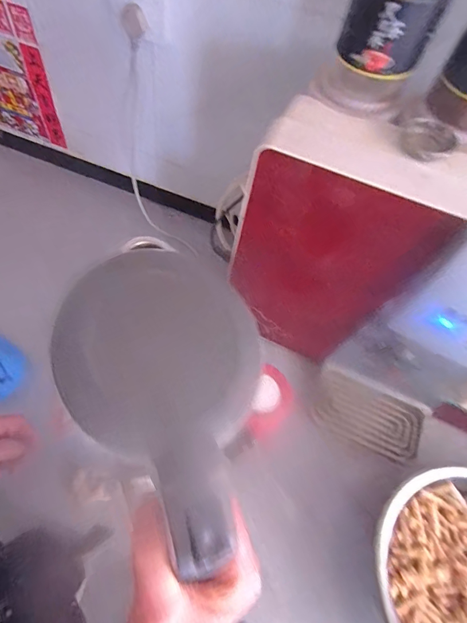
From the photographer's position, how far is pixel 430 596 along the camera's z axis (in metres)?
0.532

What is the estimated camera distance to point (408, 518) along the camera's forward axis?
1.838 ft

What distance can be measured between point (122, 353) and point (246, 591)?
15.0 centimetres

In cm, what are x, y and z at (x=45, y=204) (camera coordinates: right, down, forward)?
(-45.4, -25.8, 82.8)

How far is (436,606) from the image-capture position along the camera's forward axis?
1.761ft

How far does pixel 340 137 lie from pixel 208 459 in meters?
0.328

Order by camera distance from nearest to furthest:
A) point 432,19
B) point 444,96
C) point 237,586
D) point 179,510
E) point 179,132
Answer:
point 179,510
point 237,586
point 432,19
point 444,96
point 179,132

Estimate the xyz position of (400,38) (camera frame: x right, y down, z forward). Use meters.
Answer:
(0.143, -0.244, 0.336)

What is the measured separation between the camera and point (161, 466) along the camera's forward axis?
196 mm

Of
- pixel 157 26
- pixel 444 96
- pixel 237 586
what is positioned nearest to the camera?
pixel 237 586

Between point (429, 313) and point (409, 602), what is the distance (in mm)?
385

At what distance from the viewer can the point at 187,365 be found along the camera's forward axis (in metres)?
0.230

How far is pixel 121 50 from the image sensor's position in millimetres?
598

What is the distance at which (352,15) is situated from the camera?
1.195 feet

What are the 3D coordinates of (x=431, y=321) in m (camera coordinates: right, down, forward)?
(0.193, 0.006, 0.407)

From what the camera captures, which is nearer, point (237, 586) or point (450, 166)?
point (237, 586)

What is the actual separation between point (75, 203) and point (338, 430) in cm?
72.6

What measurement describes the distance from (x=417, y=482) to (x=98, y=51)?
85.1cm

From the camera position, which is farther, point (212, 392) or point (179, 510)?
point (212, 392)

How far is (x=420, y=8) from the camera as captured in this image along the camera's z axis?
0.318 m

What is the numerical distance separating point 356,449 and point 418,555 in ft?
0.484

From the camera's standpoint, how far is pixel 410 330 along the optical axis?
43.1cm

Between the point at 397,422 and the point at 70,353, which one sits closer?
the point at 70,353
